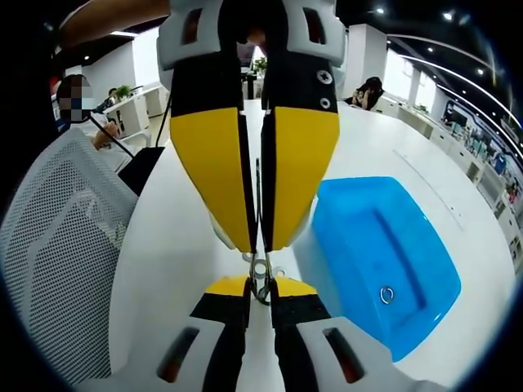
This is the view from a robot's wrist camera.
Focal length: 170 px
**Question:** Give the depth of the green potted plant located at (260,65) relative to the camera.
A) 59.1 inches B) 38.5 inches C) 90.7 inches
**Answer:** C

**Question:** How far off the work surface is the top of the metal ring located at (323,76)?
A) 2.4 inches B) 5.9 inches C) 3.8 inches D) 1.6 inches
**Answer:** B

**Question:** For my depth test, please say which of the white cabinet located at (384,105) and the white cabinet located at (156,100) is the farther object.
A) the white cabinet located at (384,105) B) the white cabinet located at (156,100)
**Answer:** B

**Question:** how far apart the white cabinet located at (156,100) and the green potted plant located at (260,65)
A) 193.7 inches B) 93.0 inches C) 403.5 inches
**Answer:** B

